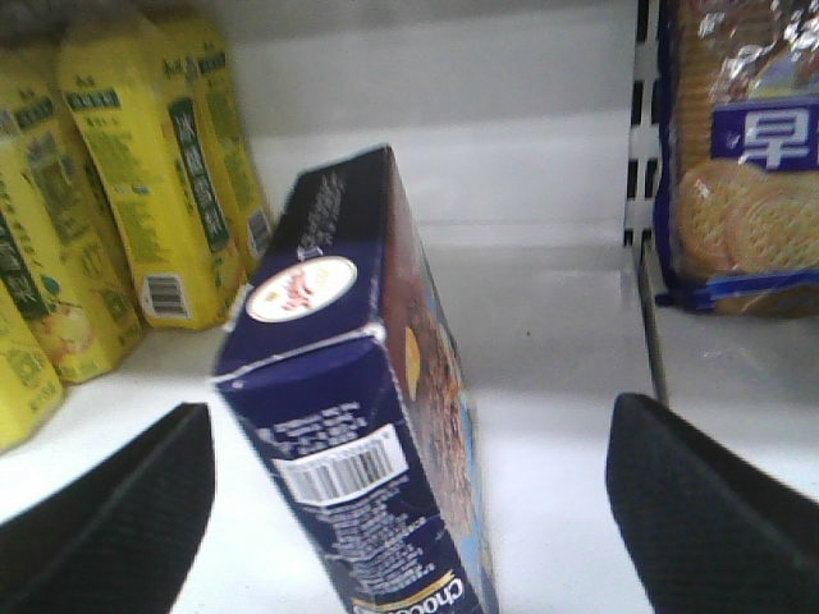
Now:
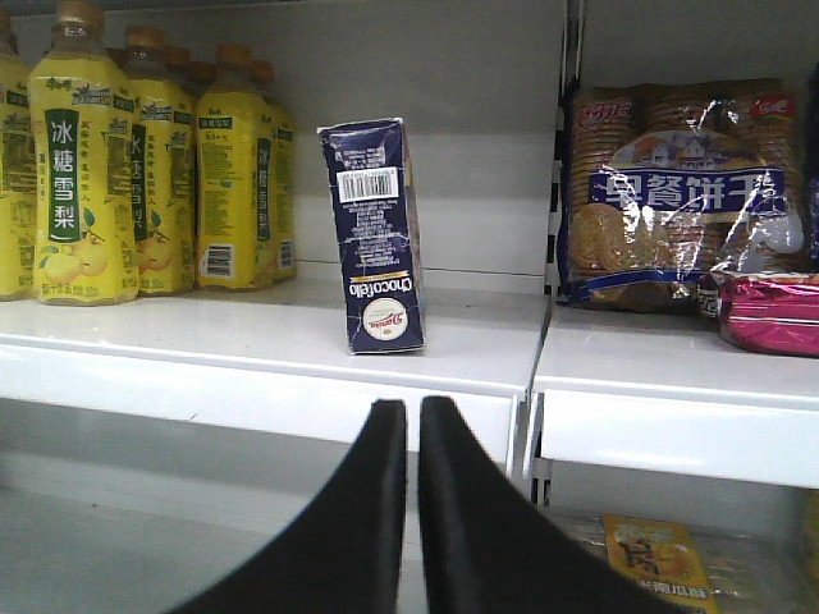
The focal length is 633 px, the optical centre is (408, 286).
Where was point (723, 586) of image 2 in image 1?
out of view
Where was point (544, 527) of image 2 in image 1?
on the gripper
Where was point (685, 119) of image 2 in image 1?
out of view
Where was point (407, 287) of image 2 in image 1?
[456, 593]
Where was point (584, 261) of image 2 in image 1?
[703, 253]
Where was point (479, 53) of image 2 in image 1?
out of view
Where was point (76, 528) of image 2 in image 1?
hidden
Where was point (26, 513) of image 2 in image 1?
hidden
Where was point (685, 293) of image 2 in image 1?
out of view
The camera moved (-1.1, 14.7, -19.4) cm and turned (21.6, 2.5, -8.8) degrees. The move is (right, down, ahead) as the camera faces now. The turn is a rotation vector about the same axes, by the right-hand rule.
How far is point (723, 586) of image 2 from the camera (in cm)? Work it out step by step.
In image 1: out of view, so can't triangulate
Depth ≈ 50.0 cm
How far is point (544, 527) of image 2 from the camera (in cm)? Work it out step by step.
In image 1: it moves with the camera, so can't triangulate
Depth ≈ 7.5 cm
